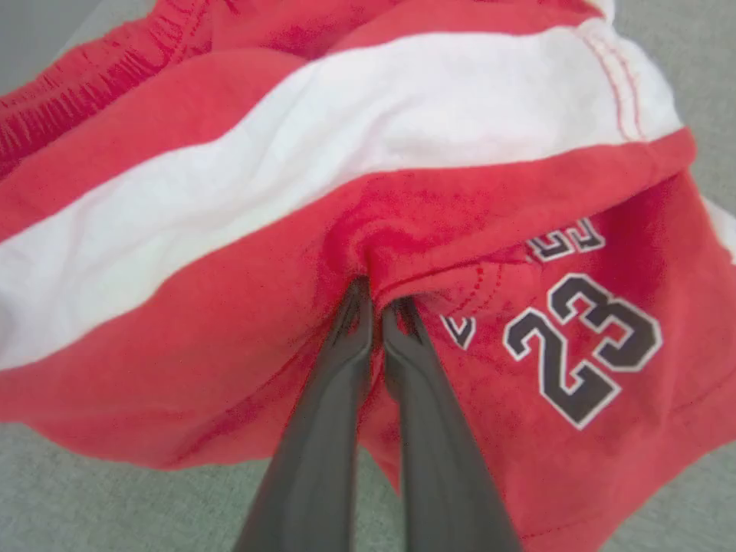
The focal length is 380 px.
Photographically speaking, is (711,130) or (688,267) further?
(711,130)

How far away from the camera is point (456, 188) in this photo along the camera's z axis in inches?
4.19

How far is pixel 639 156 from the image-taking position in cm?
10.7

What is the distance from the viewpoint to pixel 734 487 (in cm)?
10.5

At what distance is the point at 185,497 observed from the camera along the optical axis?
0.111m

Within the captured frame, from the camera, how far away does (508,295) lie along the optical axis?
11.3cm

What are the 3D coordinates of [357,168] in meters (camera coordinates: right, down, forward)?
(-0.003, -0.031, 0.106)

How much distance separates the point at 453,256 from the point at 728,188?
0.343 ft

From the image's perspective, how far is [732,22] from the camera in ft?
0.465

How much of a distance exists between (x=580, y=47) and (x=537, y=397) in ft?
0.357

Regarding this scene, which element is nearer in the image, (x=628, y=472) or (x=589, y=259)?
(x=628, y=472)

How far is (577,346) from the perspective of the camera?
0.364ft

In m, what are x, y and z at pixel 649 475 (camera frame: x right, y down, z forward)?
(0.077, 0.055, 0.102)

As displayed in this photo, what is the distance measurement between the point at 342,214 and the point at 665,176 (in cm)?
9.7

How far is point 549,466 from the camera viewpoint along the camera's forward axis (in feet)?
0.331

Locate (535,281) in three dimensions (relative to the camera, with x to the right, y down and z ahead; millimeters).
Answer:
(53, 2, 118)

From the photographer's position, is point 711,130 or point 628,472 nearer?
point 628,472

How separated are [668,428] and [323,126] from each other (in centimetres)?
13.0

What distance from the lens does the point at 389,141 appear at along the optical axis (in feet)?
0.349

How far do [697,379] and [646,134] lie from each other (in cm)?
7.3

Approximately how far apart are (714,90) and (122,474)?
0.799 ft
